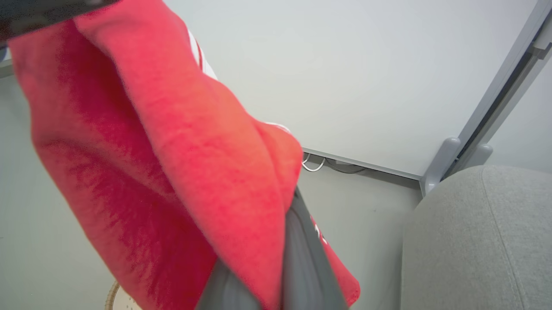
Identify whichever of pixel [288, 76] and pixel [332, 20] lies farther from the camera.
[A] pixel [288, 76]
[B] pixel [332, 20]
Answer: A
Find the depth of pixel [446, 129].
[A] 26.6cm
[B] 56.1cm
[C] 250.4cm
[D] 118.6cm
Answer: B
which is deeper pixel [443, 298] or pixel [369, 29]
[A] pixel [369, 29]
[B] pixel [443, 298]
Answer: A
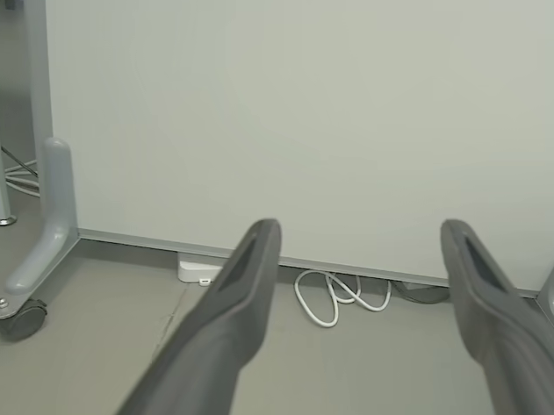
Find the depth of pixel [441, 380].
[A] 135.0cm
[B] 487.9cm
[C] 71.0cm
[D] 256.6cm
Answer: C
